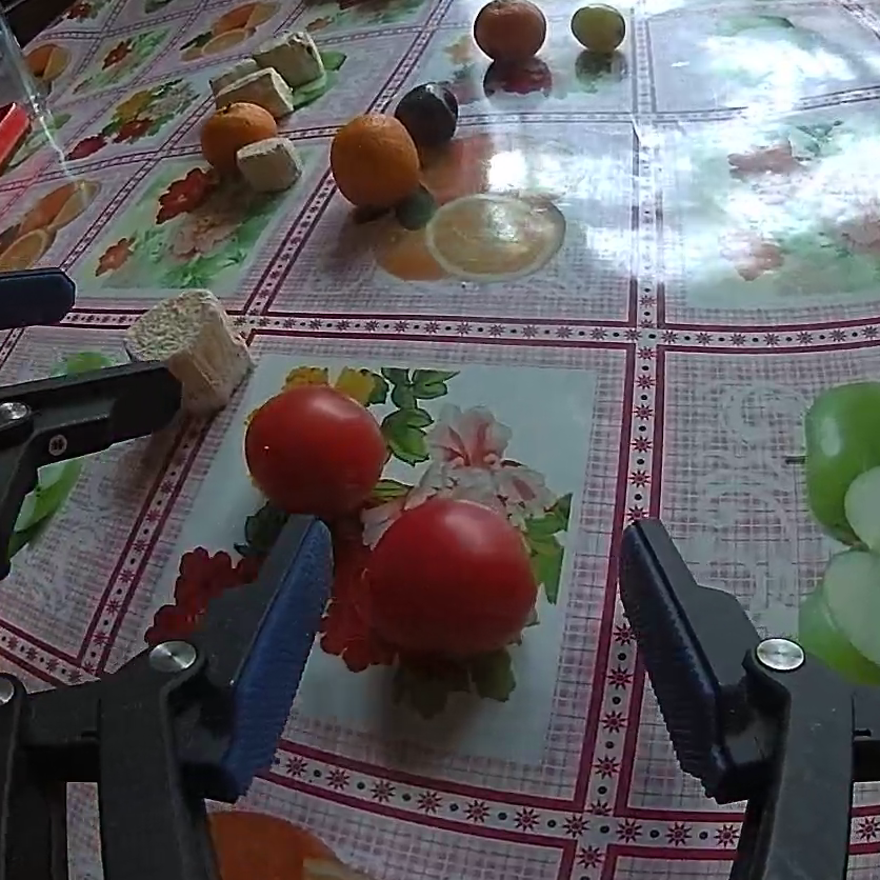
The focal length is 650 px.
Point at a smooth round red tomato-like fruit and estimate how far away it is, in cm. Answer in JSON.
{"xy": [452, 585], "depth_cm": 11.0}
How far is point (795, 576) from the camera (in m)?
0.12
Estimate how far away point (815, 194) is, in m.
0.19
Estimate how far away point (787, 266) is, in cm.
17.5
